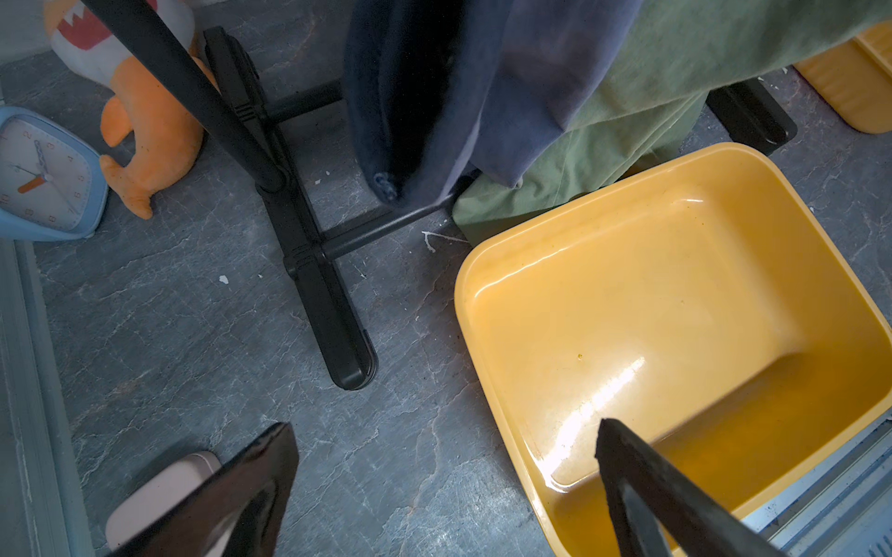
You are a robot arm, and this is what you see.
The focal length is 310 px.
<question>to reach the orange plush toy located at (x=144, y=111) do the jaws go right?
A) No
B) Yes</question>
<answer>A) No</answer>
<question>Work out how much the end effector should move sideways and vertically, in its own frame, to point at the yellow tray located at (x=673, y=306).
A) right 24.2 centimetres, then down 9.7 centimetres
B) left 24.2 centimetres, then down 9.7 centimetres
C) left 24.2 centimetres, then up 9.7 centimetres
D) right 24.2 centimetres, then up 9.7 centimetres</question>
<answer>A) right 24.2 centimetres, then down 9.7 centimetres</answer>
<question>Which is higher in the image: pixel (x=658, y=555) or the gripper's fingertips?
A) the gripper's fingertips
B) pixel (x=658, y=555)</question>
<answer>A) the gripper's fingertips</answer>
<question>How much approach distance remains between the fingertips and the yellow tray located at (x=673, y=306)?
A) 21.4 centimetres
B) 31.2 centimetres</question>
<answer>A) 21.4 centimetres</answer>
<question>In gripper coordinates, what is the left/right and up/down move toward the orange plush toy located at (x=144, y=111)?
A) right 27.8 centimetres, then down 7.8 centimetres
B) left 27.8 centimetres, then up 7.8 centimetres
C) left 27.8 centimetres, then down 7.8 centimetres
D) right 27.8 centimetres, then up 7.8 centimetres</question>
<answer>B) left 27.8 centimetres, then up 7.8 centimetres</answer>
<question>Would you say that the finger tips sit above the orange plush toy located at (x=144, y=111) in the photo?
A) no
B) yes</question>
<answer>A) no</answer>
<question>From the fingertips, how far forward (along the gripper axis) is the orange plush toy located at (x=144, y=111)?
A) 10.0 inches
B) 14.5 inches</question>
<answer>A) 10.0 inches</answer>
